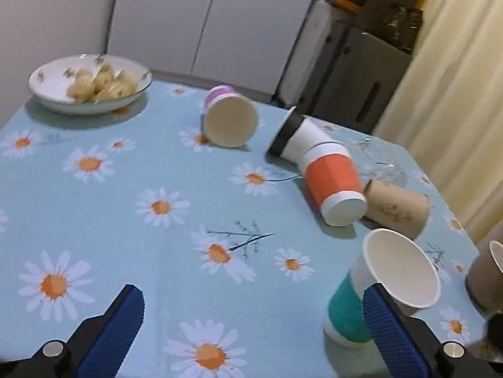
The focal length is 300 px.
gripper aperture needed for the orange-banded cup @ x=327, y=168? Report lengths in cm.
approx. 6.2 cm
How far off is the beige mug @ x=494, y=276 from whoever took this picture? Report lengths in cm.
approx. 30.9 cm
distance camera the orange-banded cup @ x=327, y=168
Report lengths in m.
approx. 0.352 m
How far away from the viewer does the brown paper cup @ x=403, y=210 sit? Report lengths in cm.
approx. 35.8 cm
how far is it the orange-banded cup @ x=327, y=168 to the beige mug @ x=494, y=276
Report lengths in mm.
approx. 286 mm
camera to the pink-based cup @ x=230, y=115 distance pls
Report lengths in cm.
approx. 38.6 cm
